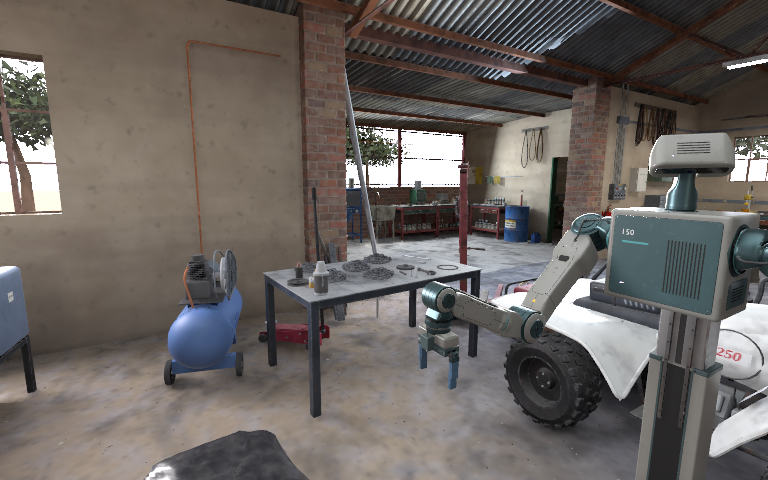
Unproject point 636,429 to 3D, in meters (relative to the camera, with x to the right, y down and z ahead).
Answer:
(1.534, 1.151, 2.314)

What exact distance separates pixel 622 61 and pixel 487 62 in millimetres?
2644

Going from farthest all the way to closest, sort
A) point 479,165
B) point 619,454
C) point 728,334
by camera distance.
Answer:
point 479,165
point 619,454
point 728,334

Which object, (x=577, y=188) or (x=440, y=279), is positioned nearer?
(x=440, y=279)

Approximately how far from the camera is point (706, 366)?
116.7 centimetres

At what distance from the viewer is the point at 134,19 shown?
3.29 metres

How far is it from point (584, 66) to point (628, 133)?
197.2 centimetres

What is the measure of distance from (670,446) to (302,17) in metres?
4.34

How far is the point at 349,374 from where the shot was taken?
9.698 feet

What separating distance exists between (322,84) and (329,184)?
41.68 inches

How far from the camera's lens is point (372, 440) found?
2.21 metres

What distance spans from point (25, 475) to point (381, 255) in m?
2.56

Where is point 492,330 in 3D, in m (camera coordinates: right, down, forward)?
(0.301, 0.251, 1.057)

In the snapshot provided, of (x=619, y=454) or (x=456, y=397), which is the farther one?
(x=456, y=397)

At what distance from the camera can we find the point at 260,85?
3890mm

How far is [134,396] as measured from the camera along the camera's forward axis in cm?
264.3

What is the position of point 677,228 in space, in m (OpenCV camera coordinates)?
(0.779, -0.031, 1.011)

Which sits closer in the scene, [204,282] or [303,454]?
[303,454]

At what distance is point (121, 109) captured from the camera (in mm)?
3329

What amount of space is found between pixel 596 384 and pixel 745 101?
9543mm

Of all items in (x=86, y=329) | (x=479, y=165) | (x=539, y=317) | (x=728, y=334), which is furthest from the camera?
(x=479, y=165)

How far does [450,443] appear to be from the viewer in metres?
2.18

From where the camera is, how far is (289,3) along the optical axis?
3886mm
